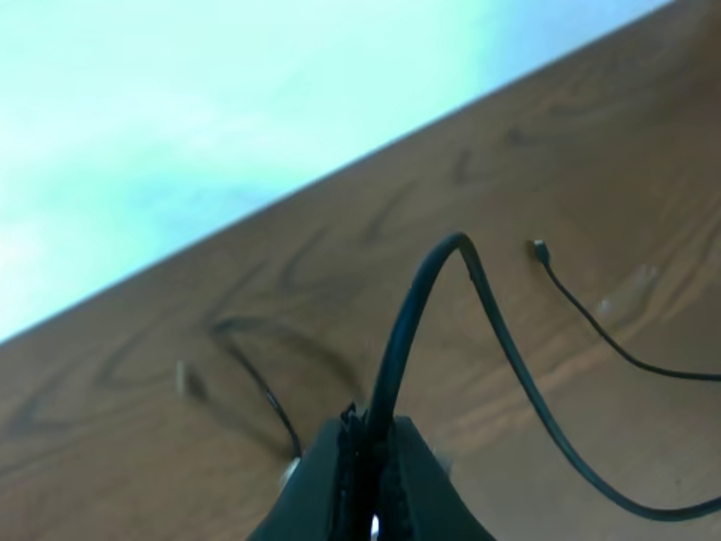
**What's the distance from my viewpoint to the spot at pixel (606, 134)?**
Approximately 0.599 meters.

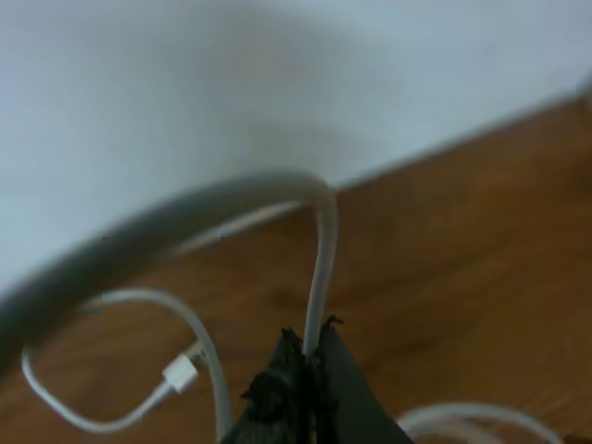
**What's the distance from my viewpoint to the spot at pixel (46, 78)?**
Approximately 0.165 meters.

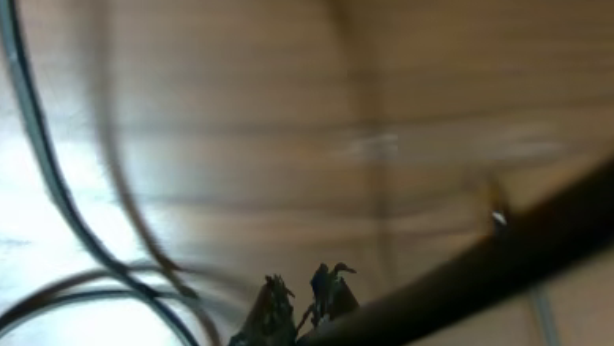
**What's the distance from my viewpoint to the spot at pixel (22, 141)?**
Approximately 0.151 meters.

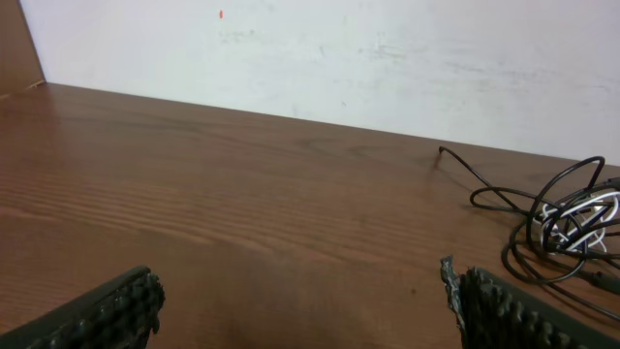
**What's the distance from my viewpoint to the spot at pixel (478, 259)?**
Approximately 0.349 meters.

